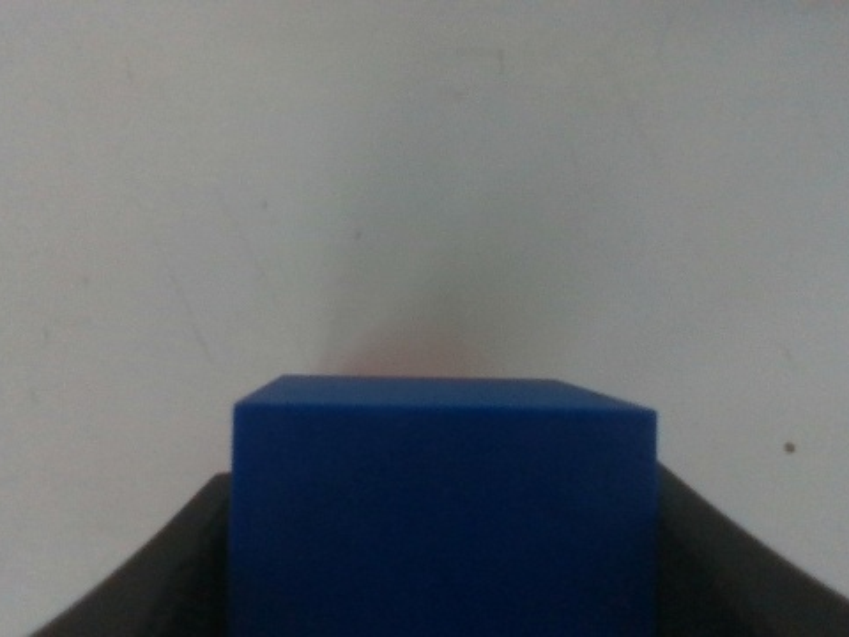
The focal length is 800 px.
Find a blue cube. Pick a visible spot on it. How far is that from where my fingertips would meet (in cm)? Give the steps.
Where the fingertips would meet: at (434, 527), depth ≈ 11.9 cm
Blue cube: at (446, 496), depth ≈ 10.7 cm
Ahead = object depth - fingertip depth = 10.7 - 11.9 = -1.2 cm
Right of the fingertips ≈ 0.1 cm
Down from the fingertips ≈ -0.7 cm
Distance = √(ahead² + right² + down²) = √((-1.2)² + 0.1² + (-0.7)²) = 1.4 cm
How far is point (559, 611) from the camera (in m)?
0.11
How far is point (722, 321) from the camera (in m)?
0.25
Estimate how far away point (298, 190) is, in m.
0.25
